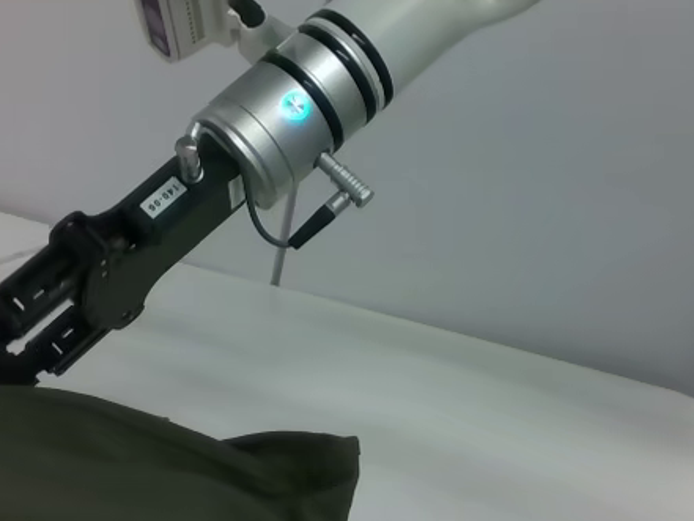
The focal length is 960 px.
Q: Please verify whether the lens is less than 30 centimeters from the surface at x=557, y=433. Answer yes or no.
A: no
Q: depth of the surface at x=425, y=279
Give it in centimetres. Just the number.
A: 81.5
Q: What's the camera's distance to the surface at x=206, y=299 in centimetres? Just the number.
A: 76.2
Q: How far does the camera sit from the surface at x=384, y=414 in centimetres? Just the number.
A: 60.5
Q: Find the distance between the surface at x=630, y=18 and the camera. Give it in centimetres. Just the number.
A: 73.8
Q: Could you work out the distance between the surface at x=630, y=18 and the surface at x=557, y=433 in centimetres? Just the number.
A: 31.9
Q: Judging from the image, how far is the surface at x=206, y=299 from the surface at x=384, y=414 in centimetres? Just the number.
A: 21.8
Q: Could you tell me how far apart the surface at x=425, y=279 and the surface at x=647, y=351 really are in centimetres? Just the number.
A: 18.5
